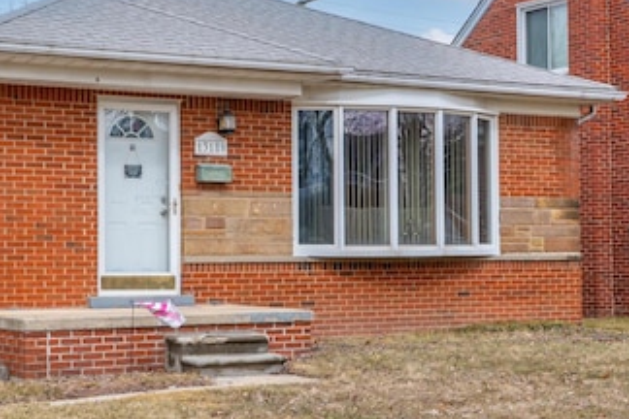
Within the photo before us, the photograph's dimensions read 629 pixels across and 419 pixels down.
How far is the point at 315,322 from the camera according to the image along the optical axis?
14.1 meters

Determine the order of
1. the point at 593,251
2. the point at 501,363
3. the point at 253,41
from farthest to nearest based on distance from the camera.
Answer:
the point at 593,251
the point at 253,41
the point at 501,363

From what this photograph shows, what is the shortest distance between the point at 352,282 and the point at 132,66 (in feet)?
12.4

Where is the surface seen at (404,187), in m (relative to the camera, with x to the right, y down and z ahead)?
(1.05, -0.26, 14.52)

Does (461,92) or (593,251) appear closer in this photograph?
(461,92)

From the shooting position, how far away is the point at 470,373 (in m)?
10.8

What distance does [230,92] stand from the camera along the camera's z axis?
13315mm

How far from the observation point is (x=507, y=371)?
1101cm

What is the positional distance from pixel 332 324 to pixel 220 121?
8.99ft

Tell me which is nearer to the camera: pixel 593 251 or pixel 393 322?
pixel 393 322

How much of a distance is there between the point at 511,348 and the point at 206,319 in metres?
3.34

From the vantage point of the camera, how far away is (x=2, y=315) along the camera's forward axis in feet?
36.6

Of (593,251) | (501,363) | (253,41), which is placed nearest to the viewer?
(501,363)

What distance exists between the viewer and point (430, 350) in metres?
12.6

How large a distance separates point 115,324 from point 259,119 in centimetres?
365

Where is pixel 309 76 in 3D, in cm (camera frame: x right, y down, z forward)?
(-6, -145, 1346)

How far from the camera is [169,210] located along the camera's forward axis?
13.0m

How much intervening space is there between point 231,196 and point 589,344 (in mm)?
4137

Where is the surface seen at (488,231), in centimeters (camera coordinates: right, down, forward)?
(212, 28, 1529)

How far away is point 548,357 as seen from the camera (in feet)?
39.4

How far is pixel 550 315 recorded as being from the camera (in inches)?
626

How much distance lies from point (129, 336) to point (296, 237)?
3.39 m

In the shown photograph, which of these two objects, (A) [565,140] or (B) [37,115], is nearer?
(B) [37,115]
